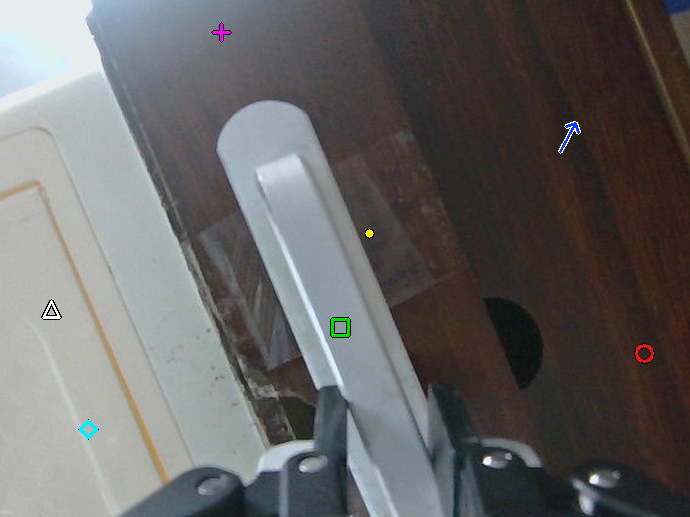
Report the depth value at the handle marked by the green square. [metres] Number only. 0.148
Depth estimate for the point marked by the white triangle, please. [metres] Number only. 0.213
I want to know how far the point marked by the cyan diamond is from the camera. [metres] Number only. 0.213
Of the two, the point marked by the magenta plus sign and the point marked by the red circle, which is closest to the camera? point marked by the magenta plus sign
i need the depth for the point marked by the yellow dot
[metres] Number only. 0.187
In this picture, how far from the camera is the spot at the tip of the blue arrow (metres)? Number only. 0.215
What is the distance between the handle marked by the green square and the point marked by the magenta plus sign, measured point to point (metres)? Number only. 0.109
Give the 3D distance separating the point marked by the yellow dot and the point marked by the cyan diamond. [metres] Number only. 0.130
